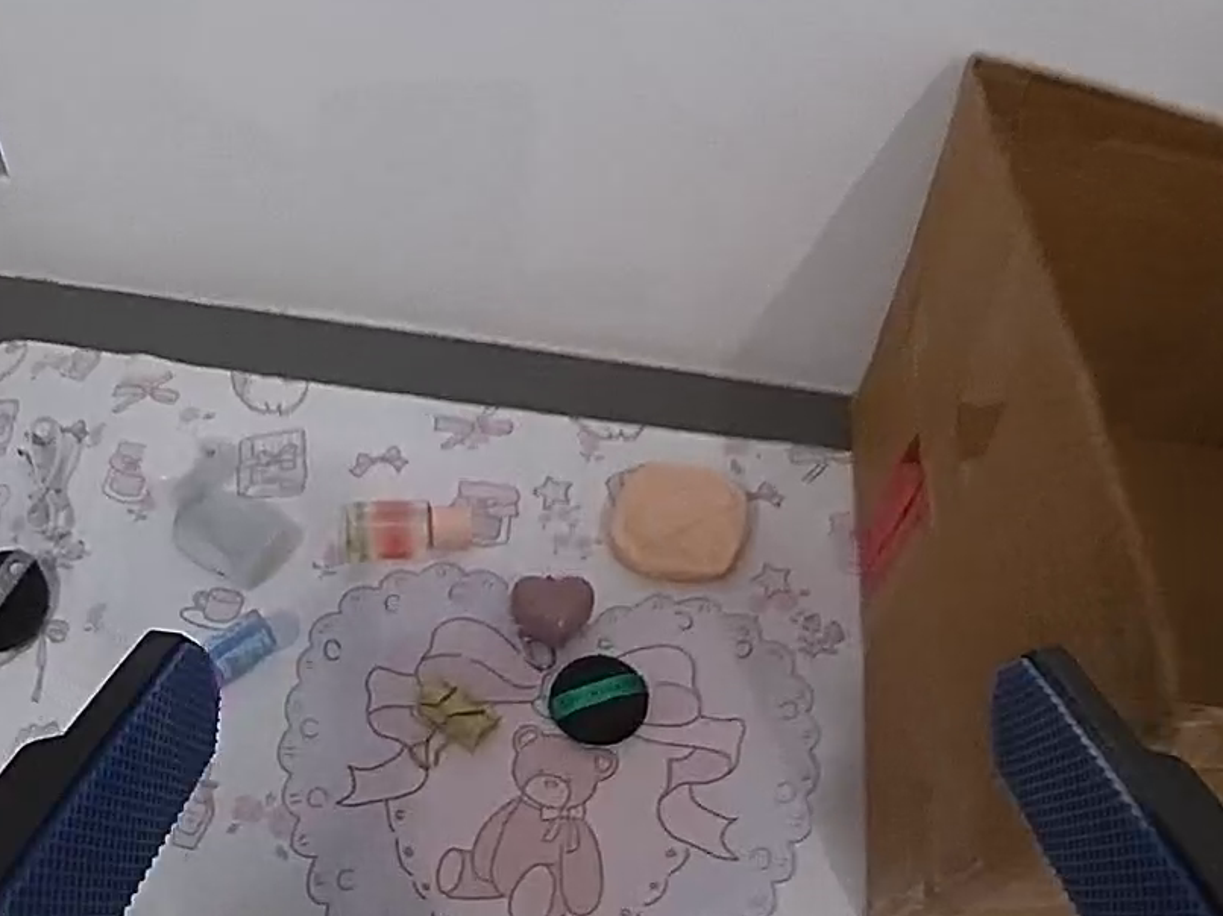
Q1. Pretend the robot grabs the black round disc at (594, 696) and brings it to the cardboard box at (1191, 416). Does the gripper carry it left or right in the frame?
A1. Right

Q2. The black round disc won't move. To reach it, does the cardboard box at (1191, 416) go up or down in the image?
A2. Down

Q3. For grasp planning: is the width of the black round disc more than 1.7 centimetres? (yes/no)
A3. Yes

